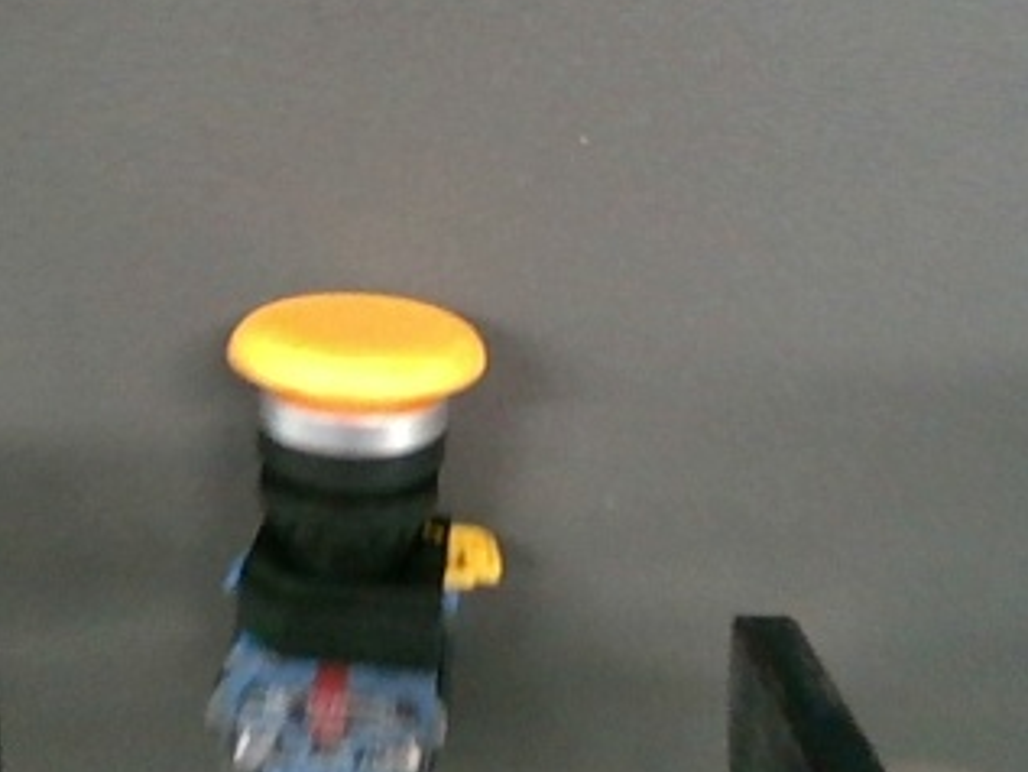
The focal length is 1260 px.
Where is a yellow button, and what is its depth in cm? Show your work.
Pixel: (322, 351)
Edges: (228, 353), (484, 353)
Span in the image = 484 - 228 = 256 px
Actual span: about 3.9 cm
Depth = focal length * actual span / span in the image = 1260 * 3.9 / 256 = 19.2 cm
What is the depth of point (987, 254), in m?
0.207
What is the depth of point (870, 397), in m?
0.212
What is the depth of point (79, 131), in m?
0.211
